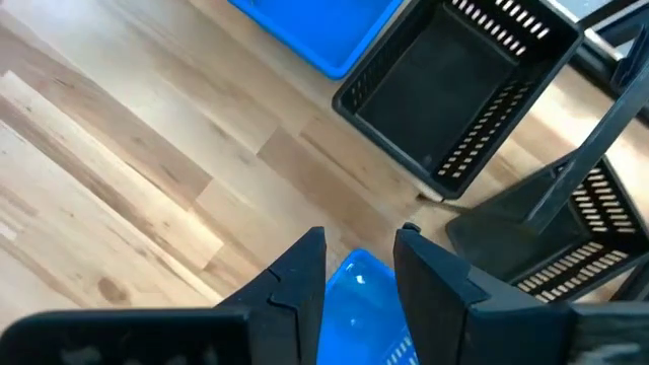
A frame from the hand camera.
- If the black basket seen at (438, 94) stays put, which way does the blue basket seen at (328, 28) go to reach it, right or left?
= right
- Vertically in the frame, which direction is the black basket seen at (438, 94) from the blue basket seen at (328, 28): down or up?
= down
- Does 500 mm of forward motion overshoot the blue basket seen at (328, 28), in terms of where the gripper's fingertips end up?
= yep
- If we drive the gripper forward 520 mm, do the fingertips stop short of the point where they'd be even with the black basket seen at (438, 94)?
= nope
